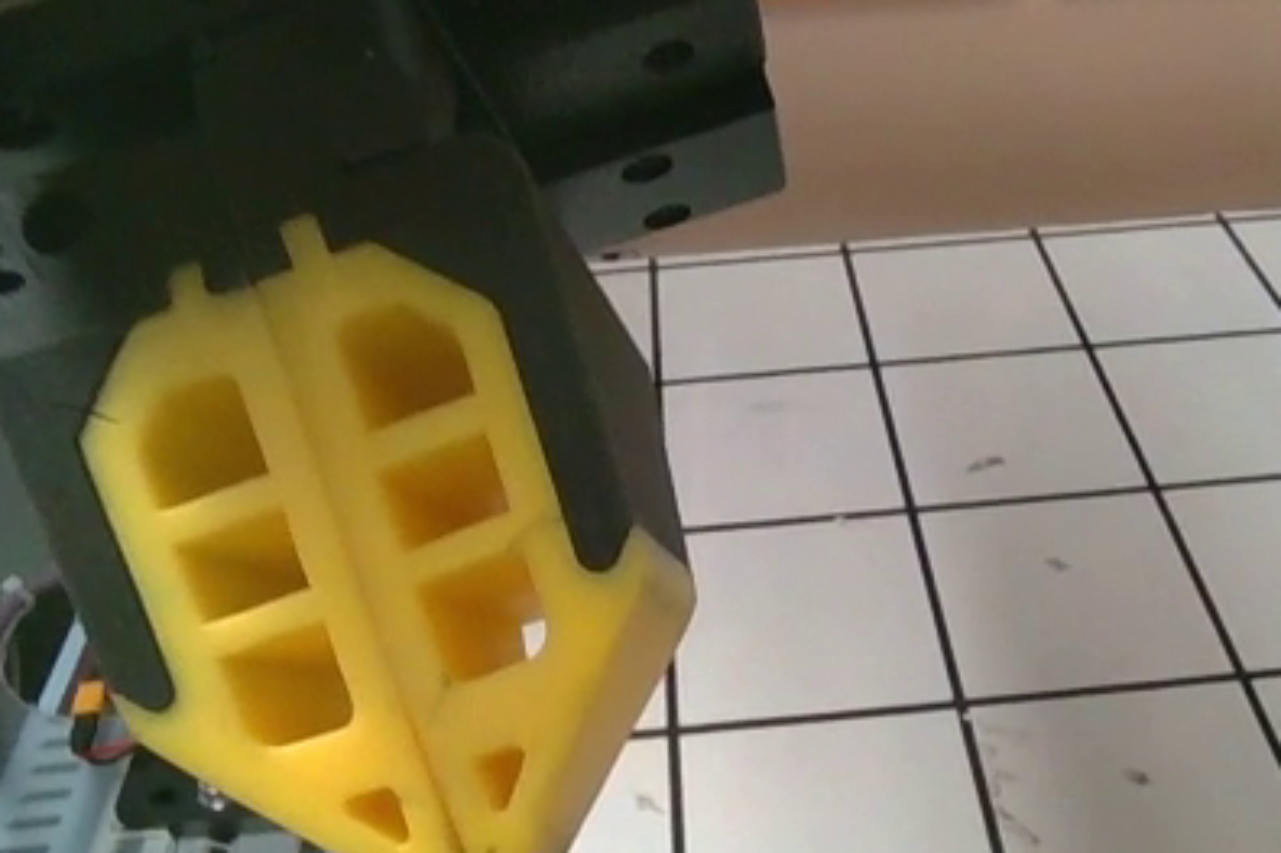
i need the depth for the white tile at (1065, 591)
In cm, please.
48.3 centimeters
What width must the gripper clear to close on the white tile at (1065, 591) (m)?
0.092 meters
